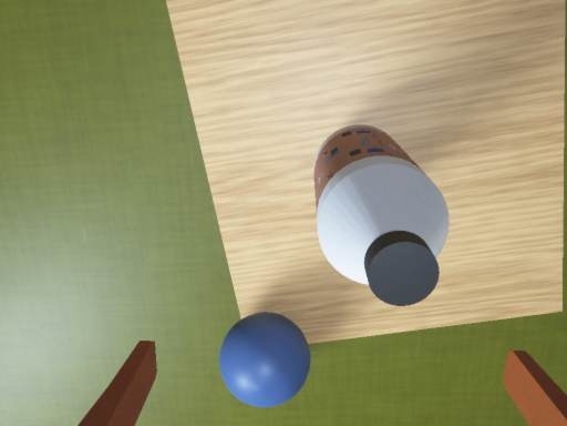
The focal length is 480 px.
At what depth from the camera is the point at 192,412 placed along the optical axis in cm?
46.1

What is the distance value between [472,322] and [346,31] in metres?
0.264

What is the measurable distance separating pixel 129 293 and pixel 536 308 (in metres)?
0.352

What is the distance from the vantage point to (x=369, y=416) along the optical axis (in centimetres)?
45.4

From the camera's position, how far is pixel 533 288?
403mm

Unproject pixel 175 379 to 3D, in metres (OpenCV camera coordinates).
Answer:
(-0.101, 0.156, 0.449)

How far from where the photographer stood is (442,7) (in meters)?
0.335

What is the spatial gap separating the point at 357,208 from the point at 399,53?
16.7 cm

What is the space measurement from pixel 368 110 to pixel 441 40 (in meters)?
0.070

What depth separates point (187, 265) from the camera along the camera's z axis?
410mm

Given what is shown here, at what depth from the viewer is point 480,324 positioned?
1.366 feet

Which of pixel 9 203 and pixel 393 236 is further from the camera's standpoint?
pixel 9 203

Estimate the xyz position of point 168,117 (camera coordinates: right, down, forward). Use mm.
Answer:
(-88, -74, 369)

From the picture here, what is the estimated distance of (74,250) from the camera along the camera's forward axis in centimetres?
40.9

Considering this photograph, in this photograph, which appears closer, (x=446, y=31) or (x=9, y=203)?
(x=446, y=31)

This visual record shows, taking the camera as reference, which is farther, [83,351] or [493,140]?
[83,351]

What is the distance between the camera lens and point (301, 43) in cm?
34.7

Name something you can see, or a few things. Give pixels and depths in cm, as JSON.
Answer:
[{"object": "ball", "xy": [265, 359], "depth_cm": 35.7}, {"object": "bottle", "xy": [379, 214], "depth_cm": 22.3}]
